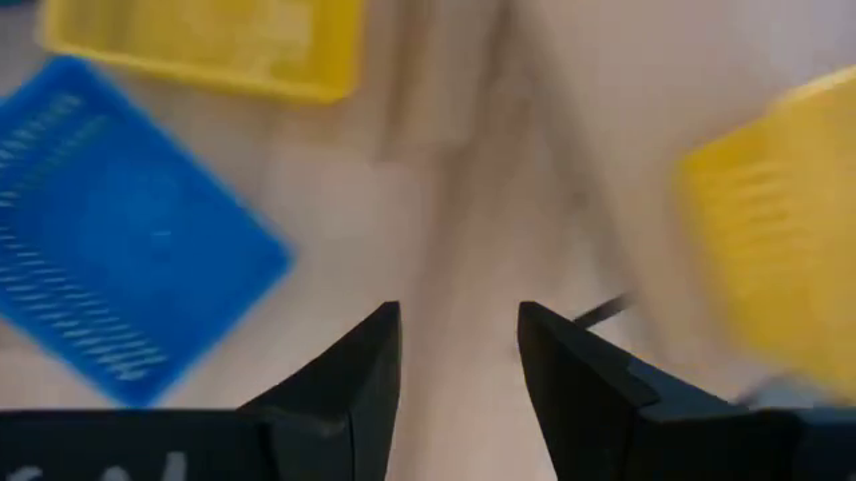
For alignment with the yellow basket at column 272, row 47, is a left correction of the hand required?
A) No B) Yes
B
How big is the gap between the gripper tips and the blue basket at column 141, row 261?
A) 16 inches B) 10 inches C) 6 inches
B
Find how much the yellow basket at column 272, row 47 is above or below the end effector axis, per the wrist camera.
A) up: 3 inches B) down: 3 inches
A
Along the gripper's pointing direction, how far is the fingertip plane from the yellow basket at column 272, row 47?
A) 4 inches B) 9 inches
B
